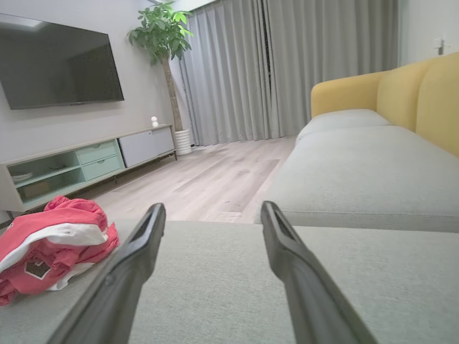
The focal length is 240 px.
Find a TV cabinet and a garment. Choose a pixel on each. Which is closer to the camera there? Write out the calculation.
TV cabinet: at (80, 164), depth ≈ 201.4 cm
Garment: at (47, 241), depth ≈ 33.4 cm
Compare the depths: 33.4 < 201.4
Closer: garment
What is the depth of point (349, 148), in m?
0.893
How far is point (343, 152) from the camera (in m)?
0.853
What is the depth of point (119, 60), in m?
2.761
